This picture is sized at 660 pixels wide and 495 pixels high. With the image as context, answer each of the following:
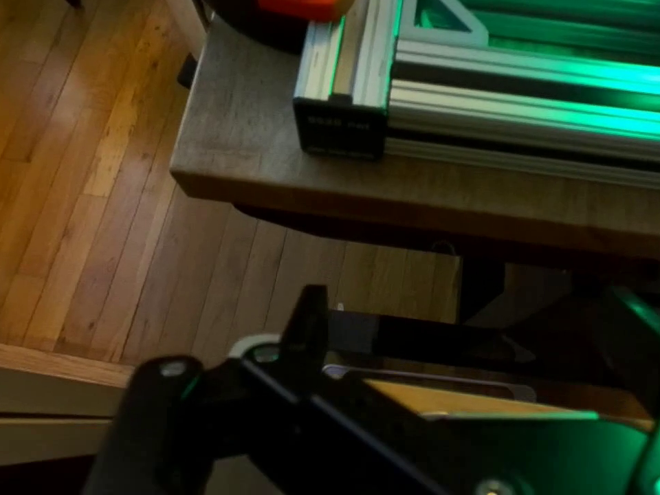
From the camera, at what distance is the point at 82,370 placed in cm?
95.4

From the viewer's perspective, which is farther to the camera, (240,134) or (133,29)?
(133,29)

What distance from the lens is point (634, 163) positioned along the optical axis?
0.672 feet

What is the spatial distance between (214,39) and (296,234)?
804mm

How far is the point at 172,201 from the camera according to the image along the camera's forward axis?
109.8 cm

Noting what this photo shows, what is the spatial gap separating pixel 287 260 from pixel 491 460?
0.974 m

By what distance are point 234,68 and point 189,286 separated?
0.836 meters

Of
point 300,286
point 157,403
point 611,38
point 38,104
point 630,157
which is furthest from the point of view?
point 38,104

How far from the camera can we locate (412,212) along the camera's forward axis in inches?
9.25

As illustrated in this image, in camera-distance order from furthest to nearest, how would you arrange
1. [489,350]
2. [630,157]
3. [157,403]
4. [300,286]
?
1. [300,286]
2. [489,350]
3. [630,157]
4. [157,403]

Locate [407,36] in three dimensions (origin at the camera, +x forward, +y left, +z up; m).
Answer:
(0.209, -0.032, 0.088)

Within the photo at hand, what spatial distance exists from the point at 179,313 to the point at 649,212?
92.6 centimetres

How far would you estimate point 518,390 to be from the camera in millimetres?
892

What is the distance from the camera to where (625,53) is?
23.3 cm

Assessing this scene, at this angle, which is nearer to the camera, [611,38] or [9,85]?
[611,38]

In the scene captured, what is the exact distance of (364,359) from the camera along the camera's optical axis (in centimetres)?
87.4

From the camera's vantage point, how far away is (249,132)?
9.45 inches

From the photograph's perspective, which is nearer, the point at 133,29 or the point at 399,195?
the point at 399,195

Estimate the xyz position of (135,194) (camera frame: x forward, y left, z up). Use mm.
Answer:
(1108, 412, 114)

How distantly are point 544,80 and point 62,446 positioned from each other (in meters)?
0.518

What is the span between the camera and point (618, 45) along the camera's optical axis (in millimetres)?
234

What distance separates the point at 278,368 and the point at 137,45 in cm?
130.8

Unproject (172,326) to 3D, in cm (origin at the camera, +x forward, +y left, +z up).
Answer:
(101.3, 30.8, -15.5)
